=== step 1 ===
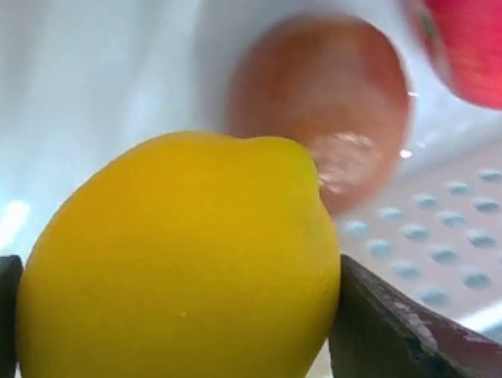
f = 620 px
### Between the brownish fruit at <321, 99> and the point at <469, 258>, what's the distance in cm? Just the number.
7.3

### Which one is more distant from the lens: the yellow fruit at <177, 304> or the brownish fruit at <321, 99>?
brownish fruit

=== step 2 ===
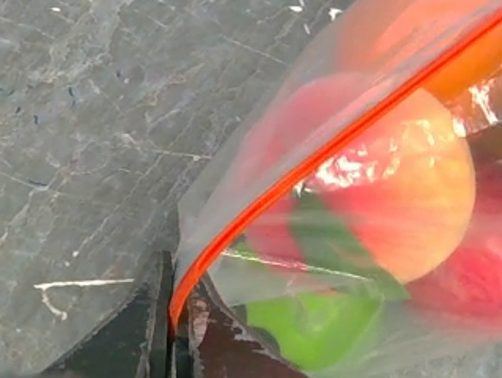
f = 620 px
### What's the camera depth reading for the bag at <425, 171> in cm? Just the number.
18.3

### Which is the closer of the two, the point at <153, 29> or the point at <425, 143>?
point at <425, 143>

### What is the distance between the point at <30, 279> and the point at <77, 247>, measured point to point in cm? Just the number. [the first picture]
1.4

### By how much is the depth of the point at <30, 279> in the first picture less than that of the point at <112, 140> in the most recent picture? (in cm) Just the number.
24.2

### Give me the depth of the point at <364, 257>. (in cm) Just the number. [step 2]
20.1

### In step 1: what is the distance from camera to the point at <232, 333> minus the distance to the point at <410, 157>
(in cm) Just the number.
-14.8

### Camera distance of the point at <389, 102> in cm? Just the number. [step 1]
19.1

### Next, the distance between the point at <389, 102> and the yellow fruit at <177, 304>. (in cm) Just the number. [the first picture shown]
10.8

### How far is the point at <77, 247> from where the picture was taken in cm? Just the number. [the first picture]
11.3

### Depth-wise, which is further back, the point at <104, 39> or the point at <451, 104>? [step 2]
point at <104, 39>

